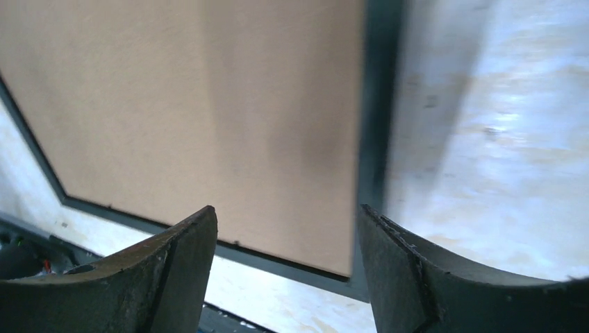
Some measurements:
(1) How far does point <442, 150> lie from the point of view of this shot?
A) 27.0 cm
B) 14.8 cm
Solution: B
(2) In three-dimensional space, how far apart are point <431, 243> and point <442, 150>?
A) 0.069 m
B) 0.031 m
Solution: A
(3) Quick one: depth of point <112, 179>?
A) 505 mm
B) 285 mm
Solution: B
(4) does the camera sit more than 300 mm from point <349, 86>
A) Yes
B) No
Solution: B
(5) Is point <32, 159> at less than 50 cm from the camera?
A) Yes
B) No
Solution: A
